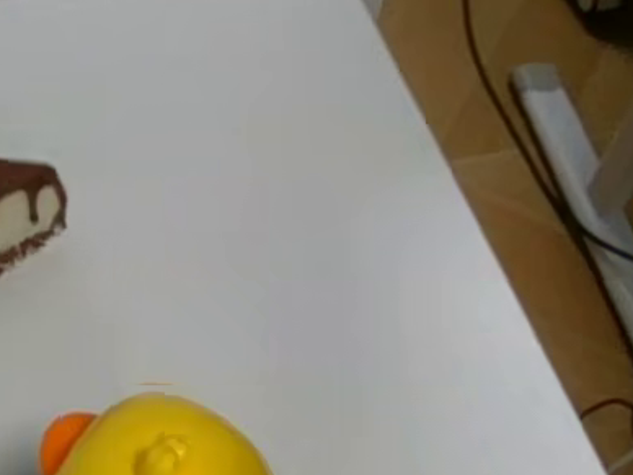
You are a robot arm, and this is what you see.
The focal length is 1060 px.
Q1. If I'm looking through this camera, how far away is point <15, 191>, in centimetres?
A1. 35.3

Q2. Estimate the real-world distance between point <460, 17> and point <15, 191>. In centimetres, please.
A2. 130.2

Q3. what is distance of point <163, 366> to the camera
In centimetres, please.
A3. 37.3

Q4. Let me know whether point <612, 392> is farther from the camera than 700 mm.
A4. yes

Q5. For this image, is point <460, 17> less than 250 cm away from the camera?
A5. yes

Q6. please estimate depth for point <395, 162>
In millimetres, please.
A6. 451

